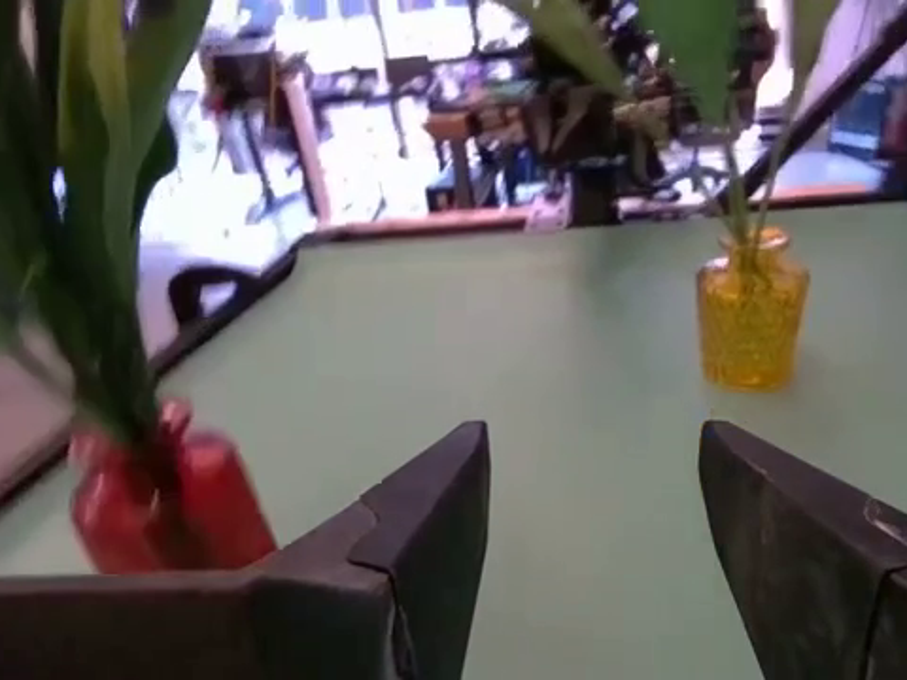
Question: From the camera's viewpoint, should the leaf @ (690, 34) be moved right or left to close the sideways gap to the red vase @ (182, 522)?
Answer: Left

Question: If x runs from the photo's left edge rightward, is the red vase @ (182, 522)'s x minus the leaf @ (690, 34)'s x negative?
Answer: Yes

Question: Which side, right or left, should the arm veer to avoid clipping the yellow vase @ (752, 289)?
Answer: Left

Question: With y pointing up, when moving the mouse from the red vase @ (182, 522) to the leaf @ (690, 34), is the vertical offset positive or negative?
Answer: Positive

Question: When the yellow vase @ (752, 289) is dragged toward the photo's centre, which side of it leads, left or right?
Answer: Left

